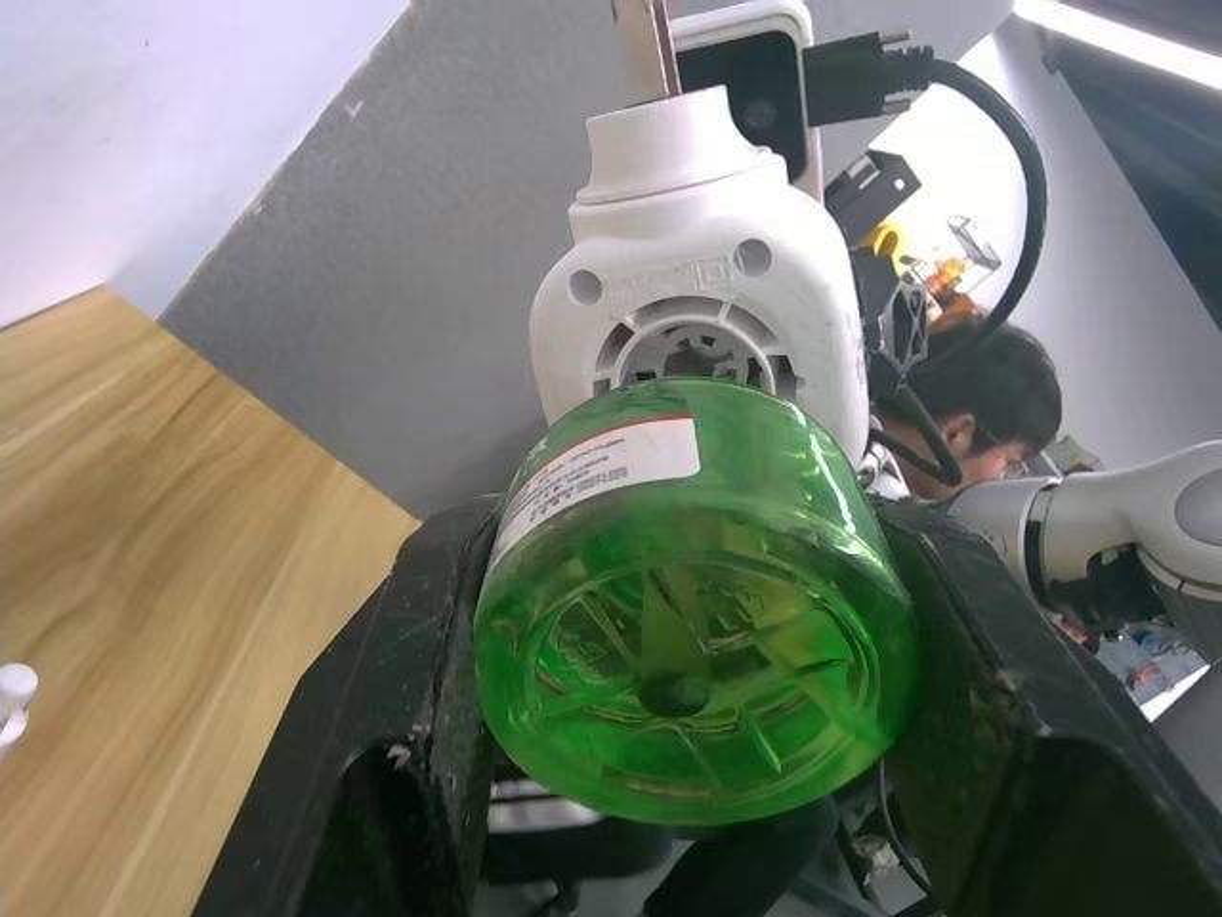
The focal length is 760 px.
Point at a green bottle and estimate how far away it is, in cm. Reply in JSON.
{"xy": [697, 631], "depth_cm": 7.0}
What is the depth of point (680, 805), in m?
0.079
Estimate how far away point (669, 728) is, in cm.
7.6
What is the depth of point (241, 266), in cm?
71.3
